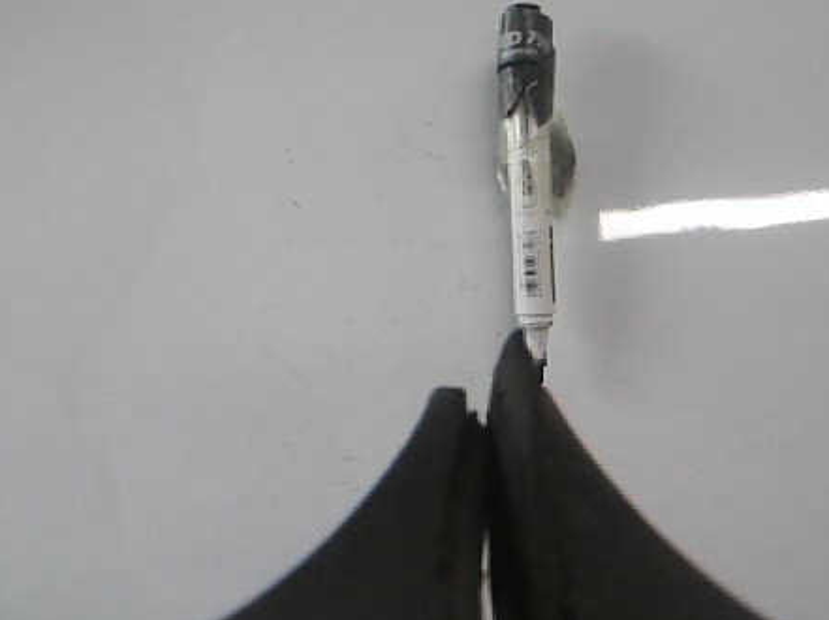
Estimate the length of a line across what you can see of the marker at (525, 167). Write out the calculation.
Real size ≈ 12.0 cm
Edge pixels: (525, 4), (525, 342)
Size in pixels = 342 - 4 = 338 px
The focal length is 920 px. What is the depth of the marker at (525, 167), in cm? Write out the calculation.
Distance from the camera = focal length · real size / size in pixels = 920 · 12.0 / 338 = 32.7 cm
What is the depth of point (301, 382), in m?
0.351
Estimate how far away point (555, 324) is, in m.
0.348
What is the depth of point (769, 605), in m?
0.337
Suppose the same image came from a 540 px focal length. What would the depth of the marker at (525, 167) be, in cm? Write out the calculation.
Distance from the camera = focal length · real size / size in pixels = 540 · 12.0 / 338 = 19.2 cm
